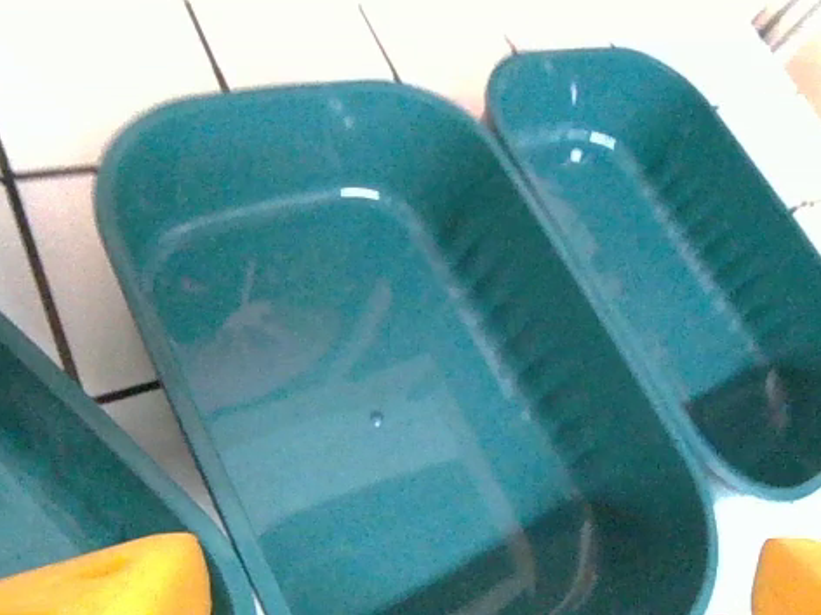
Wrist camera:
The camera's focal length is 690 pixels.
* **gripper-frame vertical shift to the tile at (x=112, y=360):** Down 0.054 meters.
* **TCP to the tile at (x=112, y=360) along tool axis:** 0.151 meters.
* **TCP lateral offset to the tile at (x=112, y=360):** Left 0.135 meters.
